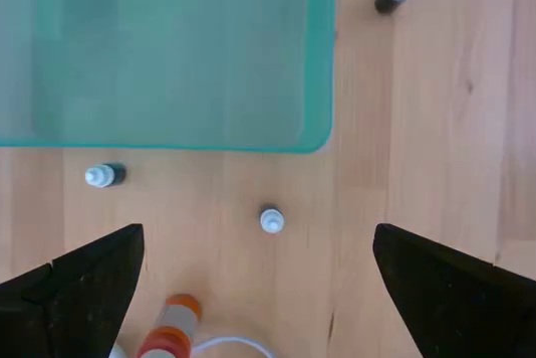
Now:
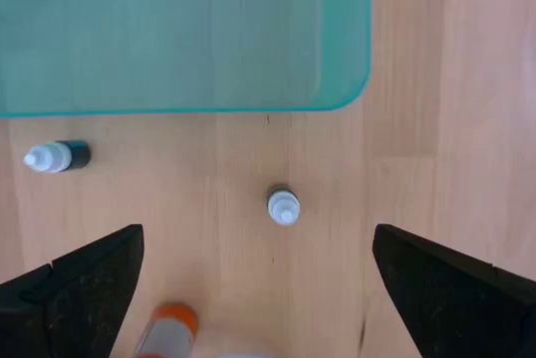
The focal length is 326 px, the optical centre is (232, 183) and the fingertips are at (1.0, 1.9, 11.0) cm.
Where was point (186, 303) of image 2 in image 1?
[191, 294]
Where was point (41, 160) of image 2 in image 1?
[96, 177]
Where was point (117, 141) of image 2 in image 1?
[147, 167]
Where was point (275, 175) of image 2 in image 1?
[266, 197]
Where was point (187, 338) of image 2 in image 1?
[194, 320]
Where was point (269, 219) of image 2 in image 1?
[260, 229]
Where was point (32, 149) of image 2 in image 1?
[90, 169]
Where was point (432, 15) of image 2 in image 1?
[383, 86]
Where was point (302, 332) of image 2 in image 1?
[283, 322]
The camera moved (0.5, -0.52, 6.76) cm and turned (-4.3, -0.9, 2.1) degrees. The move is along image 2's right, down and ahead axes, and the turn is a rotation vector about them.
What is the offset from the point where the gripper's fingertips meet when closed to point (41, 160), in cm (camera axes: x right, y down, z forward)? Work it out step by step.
In image 1: (96, 177)
Lens distortion: small
Corrected for the turn = (96, 177) rotated by (4.3, 0.9, -2.1) degrees = (101, 157)
Disparity in x = 101 - 41 = 60 px
Pixels from centre = 101 - 232 = -131 px
Depth = (focal length * move right - pixels from centre * move ahead) / disparity = (326 * 0.5 - (-131) * 6.76) / 60 = (163 - (-885.56)) / 60 = 1048.56 / 60 = 17.5 cm
Right of the camera: about -10.4 cm
Down from the camera: about -1.3 cm
Offset = (right, down, depth) - fingertips = (-10.4, -1.3, 17.5) - (1.0, 1.9, 11.0) = (-11.4, -3.2, 6.5) cm
Between the fingers? no
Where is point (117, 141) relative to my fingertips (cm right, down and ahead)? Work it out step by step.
In image 1: (147, 167)
Lens distortion: small
Corrected for the turn = (147, 167) rotated by (4.3, 0.9, -2.1) degrees = (151, 146)
Disparity in x = 151 - 117 = 34 px
Pixels from centre = 151 - 232 = -81 px
Depth = (focal length * move right - pixels from centre * move ahead) / disparity = (326 * 0.5 - (-81) * 6.76) / 34 = (163 - (-547.56)) / 34 = 710.56 / 34 = 20.9 cm
Right of the camera = (x - centre x) * depth / focal length = (117 - 232) * 20.9 / 326 = -7.4 cm
Down from the camera = (y - centre y) * depth / focal length = (141 - 183) * 20.9 / 326 = -2.7 cm
Offset = (right, down, depth) - fingertips = (-7.4, -2.7, 20.9) - (1.0, 1.9, 11.0) = (-8.4, -4.6, 9.9) cm
Between the fingers? no
